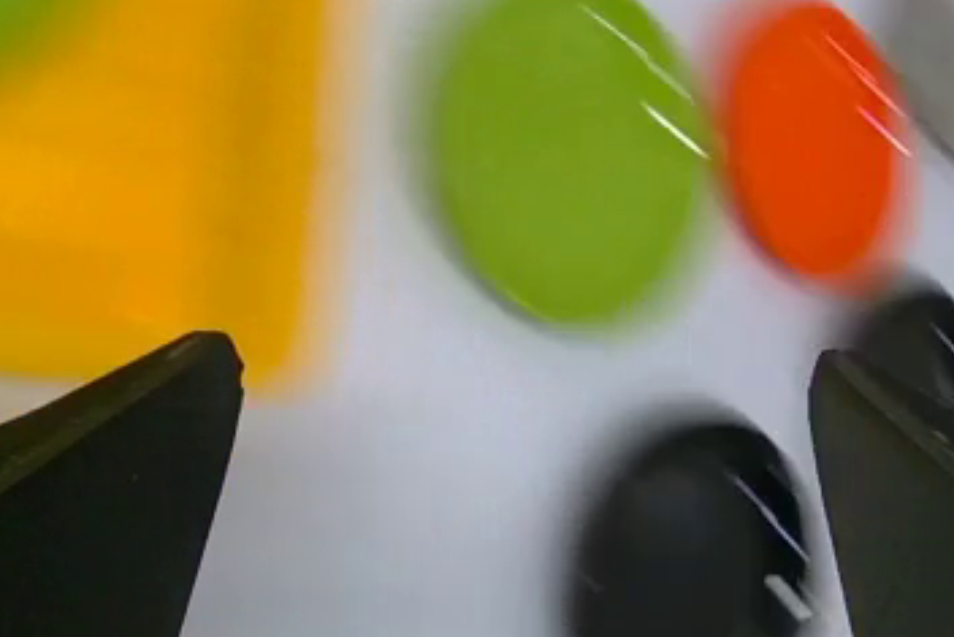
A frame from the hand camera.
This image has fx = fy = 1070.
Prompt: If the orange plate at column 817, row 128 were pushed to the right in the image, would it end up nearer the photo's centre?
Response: No.

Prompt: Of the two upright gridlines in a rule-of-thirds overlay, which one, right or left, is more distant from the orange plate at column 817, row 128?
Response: Left.

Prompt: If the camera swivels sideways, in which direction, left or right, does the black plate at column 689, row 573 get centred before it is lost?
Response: Right.

